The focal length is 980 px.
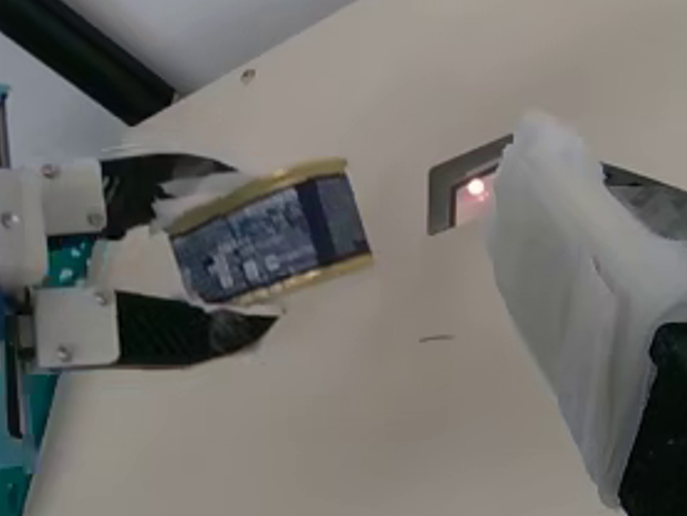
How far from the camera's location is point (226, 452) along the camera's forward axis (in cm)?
61.8

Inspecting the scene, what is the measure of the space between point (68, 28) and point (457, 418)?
53.8 cm

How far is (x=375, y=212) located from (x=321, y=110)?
128 mm

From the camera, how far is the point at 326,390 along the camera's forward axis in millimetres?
587

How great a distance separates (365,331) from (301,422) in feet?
0.218

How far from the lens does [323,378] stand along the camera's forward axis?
0.592 meters

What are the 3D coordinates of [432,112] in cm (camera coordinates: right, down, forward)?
(5.7, -9.5, 64.0)

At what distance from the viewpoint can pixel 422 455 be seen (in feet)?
1.704

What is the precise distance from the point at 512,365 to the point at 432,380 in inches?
1.89

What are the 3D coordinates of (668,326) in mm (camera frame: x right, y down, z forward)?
(29, 6, 90)

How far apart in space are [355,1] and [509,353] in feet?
1.370

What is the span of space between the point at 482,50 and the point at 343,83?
0.408 feet

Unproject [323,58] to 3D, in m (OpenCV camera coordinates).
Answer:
(-0.016, -0.155, 0.750)

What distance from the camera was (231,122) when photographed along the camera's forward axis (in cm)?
79.6

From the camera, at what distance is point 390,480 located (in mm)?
525

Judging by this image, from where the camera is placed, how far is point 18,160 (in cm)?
106.7

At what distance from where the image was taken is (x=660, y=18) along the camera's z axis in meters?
0.546

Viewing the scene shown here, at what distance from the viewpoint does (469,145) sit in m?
0.603
